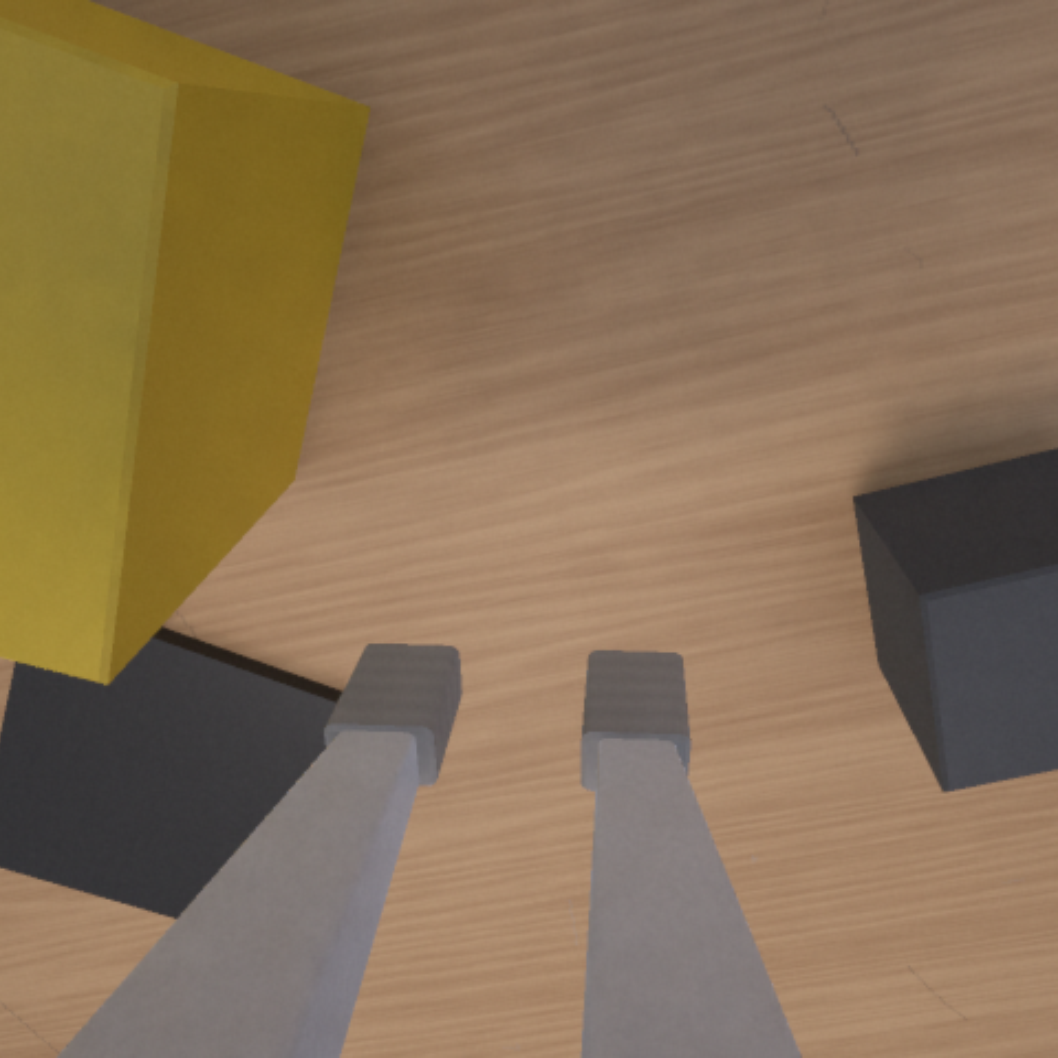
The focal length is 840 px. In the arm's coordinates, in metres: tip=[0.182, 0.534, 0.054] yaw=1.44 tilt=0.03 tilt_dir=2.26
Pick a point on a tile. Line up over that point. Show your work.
Tile: pixel (146, 770)
Spot straight below the gripper: (550, 509)
Error right in the picture ≈ -0.073 m
Error up in the picture ≈ -0.052 m
Picture right, in the arm's axes = (cos(yaw), sin(yaw)) = (cos(1.44), sin(1.44)) = (0.130, 0.991)
Picture up, in the arm's axes = (-sin(yaw), cos(yaw)) = (-0.991, 0.130)
Move = error right × picture right + error up × picture up = -0.073 × (0.130, 0.991) + (-0.052) × (-0.991, 0.130) = (0.042, -0.079) m
Target = tip + move = (0.182, 0.534) + (0.042, -0.079) = (0.224, 0.455) m
Distance to move = √(0.042² + (-0.079)²) = 0.089 m
Lined up to begin with (within 0.02 m)? 0.089 ≥ 0.02, so no
